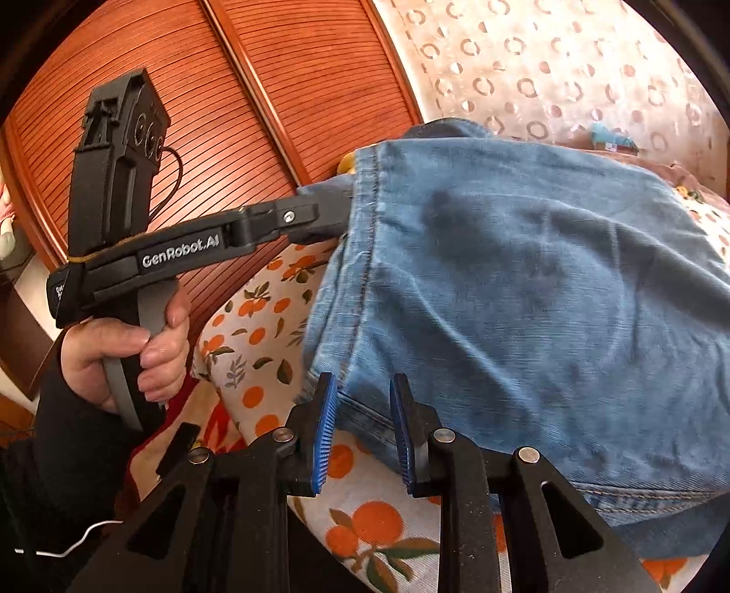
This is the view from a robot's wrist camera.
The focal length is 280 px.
- Depth comparison between the spot at x=424, y=230 and the spot at x=561, y=432: which is farther?
- The spot at x=424, y=230.
- Need depth of the spot at x=504, y=296 from the camera. (in metres) Roughly is fine.
- Roughly 0.14m.
- Tell me the distance from the camera to the spot at x=345, y=447. (in metres) Roughly is fine.
- Roughly 0.16m.
- I'm trying to tell which is farther from the camera, the spot at x=527, y=319 or the spot at x=319, y=413.
- The spot at x=527, y=319.
- What's the depth of the spot at x=385, y=155 in this frame in metres? Roughly is fine.
- Roughly 0.19m.
